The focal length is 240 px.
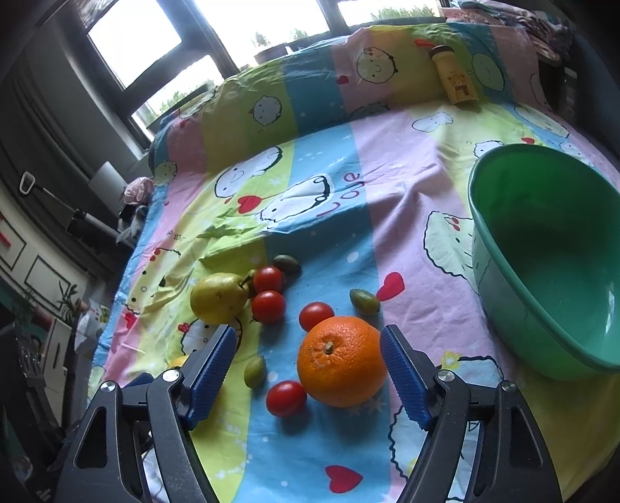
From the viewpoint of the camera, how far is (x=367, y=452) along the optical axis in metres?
0.123

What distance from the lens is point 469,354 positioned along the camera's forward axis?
116 millimetres

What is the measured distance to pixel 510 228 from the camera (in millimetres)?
167

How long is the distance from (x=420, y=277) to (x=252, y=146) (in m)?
0.497

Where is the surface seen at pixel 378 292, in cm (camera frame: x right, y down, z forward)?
(6.0, 2.3, 19.7)

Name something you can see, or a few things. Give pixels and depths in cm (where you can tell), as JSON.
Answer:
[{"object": "small yellow bottle", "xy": [455, 79]}, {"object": "empty green bowl", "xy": [543, 248]}, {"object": "pear", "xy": [219, 297], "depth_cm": 21.4}]

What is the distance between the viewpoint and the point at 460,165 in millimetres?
242

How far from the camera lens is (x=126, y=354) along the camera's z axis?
27.2cm

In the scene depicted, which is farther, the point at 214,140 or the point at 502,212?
the point at 214,140

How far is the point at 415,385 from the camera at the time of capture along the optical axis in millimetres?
71

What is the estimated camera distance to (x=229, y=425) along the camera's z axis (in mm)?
173

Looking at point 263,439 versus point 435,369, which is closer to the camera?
point 435,369

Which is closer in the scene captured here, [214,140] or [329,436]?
[329,436]

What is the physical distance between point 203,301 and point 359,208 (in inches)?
7.02

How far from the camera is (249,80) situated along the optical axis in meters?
0.439

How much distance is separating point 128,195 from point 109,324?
470 mm

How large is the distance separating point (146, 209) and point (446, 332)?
78.8 cm

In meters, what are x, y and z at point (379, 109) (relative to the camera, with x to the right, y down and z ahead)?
(0.153, -0.334, 0.419)
